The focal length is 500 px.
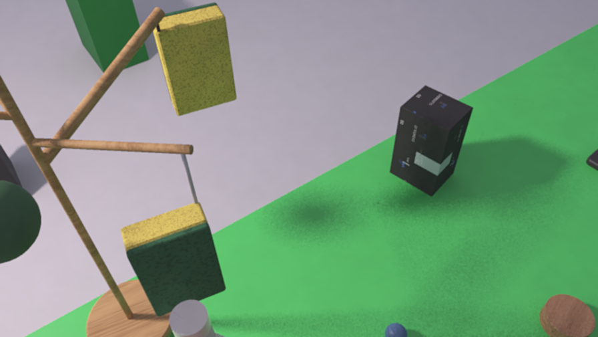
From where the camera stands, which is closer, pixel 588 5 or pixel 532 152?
pixel 532 152

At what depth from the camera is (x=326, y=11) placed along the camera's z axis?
2482 mm

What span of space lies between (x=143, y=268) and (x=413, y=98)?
1.508ft

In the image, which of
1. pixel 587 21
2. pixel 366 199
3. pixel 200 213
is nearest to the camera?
pixel 200 213

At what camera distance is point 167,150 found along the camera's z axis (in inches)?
14.79

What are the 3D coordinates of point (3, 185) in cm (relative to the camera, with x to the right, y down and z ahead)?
(-19.5, 1.1, 33.0)

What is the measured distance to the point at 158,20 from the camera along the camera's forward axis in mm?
480

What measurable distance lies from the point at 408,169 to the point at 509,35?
1.84 meters

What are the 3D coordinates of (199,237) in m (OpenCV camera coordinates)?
(-0.081, 0.056, 0.409)

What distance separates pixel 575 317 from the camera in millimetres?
606

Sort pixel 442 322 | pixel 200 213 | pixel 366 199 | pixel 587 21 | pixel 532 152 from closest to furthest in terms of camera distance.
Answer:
pixel 200 213, pixel 442 322, pixel 366 199, pixel 532 152, pixel 587 21

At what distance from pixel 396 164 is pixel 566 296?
0.29 meters

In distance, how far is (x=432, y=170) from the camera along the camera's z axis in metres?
0.73

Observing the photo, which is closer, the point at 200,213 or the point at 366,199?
the point at 200,213

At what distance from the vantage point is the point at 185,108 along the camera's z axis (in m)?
0.57

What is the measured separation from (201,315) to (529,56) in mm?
2184

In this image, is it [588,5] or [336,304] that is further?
[588,5]

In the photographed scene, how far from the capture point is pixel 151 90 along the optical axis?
2.08 metres

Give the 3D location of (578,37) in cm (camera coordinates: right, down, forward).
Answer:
(59.0, -27.5, 105.5)

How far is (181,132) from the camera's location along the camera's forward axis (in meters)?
1.90

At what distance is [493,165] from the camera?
0.81 meters

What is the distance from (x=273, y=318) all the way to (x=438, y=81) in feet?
5.45

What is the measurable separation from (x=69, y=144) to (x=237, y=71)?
5.945ft
